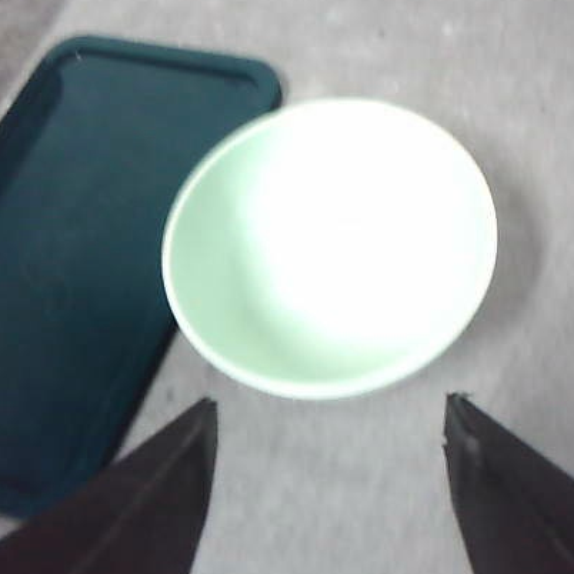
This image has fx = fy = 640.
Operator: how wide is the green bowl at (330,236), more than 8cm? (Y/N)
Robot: Y.
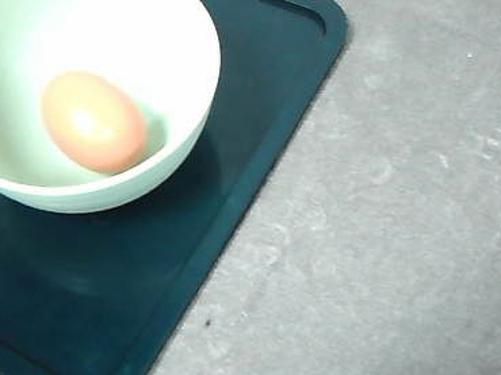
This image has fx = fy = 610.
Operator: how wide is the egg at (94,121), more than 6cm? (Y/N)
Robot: N.
